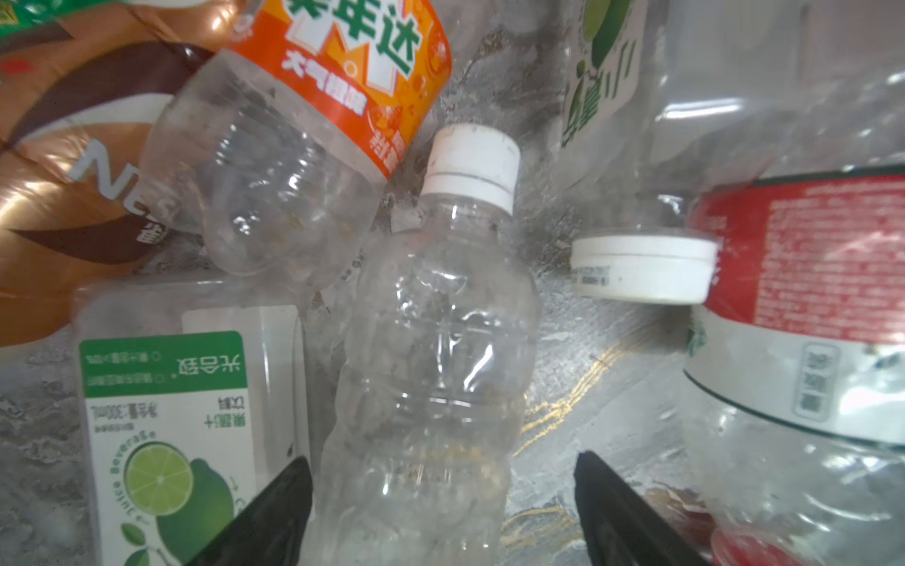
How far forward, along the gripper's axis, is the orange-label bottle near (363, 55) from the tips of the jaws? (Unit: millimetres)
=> About 36mm.
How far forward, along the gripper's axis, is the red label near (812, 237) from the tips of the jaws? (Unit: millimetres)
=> About 18mm.
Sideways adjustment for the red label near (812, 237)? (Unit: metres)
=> Probably 0.098m to the right.
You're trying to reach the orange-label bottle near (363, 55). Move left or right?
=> The answer is left.
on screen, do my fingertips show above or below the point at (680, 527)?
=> The fingertips appear above the point at (680, 527) in the picture.
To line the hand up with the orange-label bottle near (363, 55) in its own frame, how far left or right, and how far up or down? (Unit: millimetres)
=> Move 19mm to the left and 102mm up.
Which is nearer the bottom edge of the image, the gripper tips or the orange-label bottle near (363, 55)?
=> The gripper tips are nearer the bottom of the image than the orange-label bottle near (363, 55).
